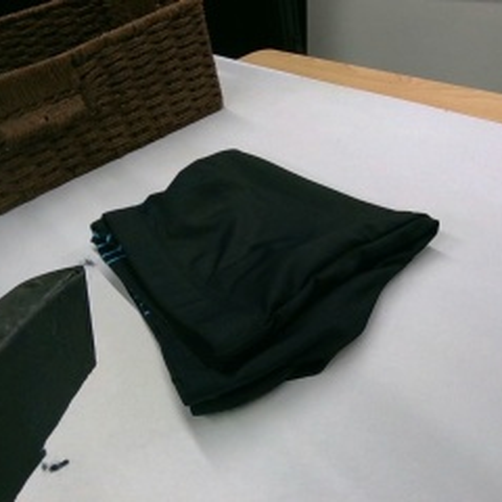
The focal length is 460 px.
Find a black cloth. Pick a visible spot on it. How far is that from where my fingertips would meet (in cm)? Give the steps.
Where the fingertips would meet: at (296, 277), depth: about 11.2 cm
Black cloth: at (254, 258), depth: about 27.7 cm
Forward = object depth - fingertip depth = 27.7 - 11.2 = 16.5 cm
Right of the fingertips: about -1.3 cm
Down from the fingertips: about -0.2 cm
Straight-line distance = sqrt(forward^2 + right^2 + down^2) = sqrt(16.5^2 + (-1.3)^2 + (-0.2)^2) = 16.6 cm
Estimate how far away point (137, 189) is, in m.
0.417
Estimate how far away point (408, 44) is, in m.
1.550
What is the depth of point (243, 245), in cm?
29.2
